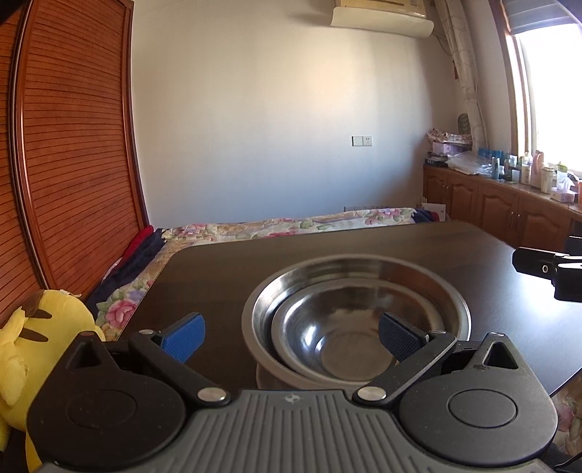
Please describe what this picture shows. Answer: A black two-fingered gripper is positioned before two nested metal bowls on a dark table, in a room with a louvred wooden door, a yellow plush toy and a cluttered wooden counter by a window.
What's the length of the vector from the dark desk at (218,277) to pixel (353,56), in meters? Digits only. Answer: 2.16
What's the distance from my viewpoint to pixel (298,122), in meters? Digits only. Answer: 1.92
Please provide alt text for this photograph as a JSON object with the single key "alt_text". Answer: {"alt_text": "Gripper facing nested metal bowls on a dark table in a furnished room"}
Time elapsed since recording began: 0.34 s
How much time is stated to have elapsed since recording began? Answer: 0.34 s
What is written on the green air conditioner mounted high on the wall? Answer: The unit is not green; it is off-white and beige.
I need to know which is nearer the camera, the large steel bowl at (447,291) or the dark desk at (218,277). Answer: large steel bowl
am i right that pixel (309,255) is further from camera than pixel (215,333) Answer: yes
